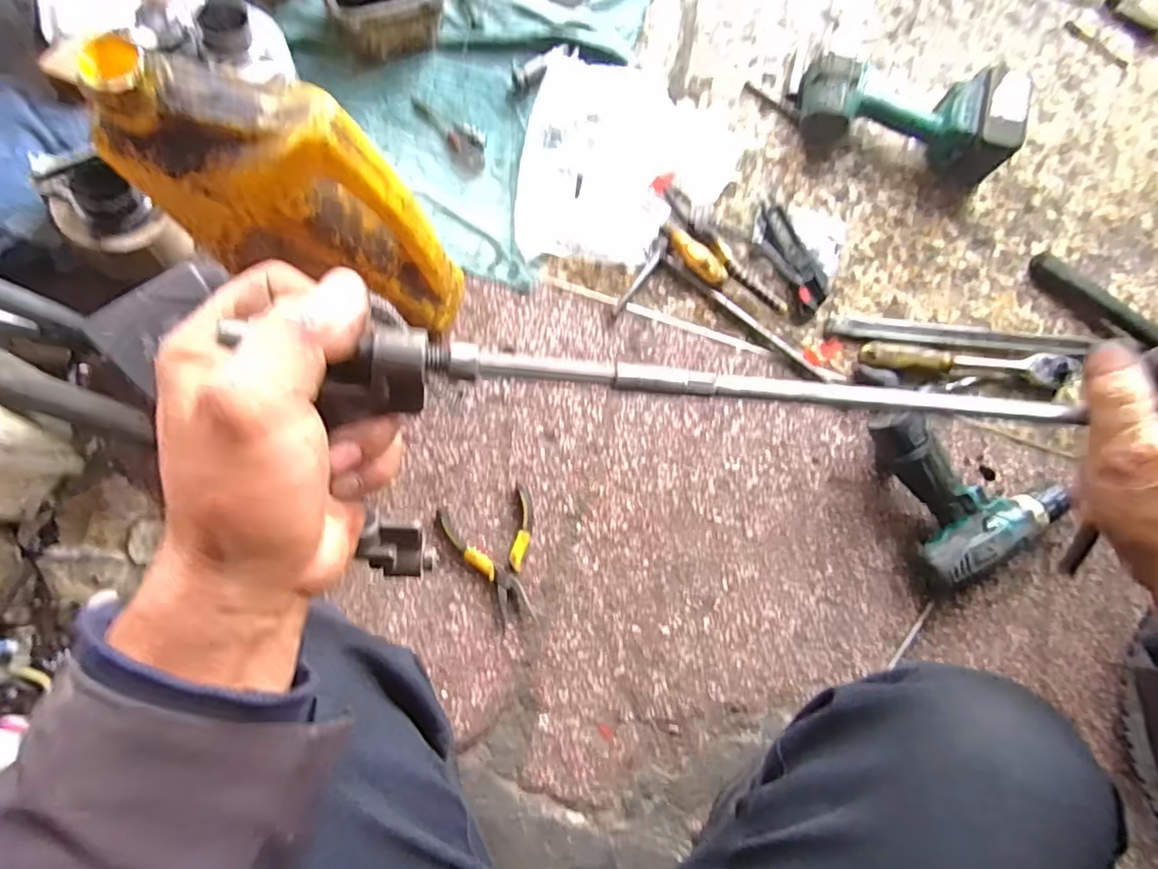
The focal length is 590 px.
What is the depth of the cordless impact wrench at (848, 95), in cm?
70.7
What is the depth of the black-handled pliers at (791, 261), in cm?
69.6
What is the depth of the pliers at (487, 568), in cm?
62.6
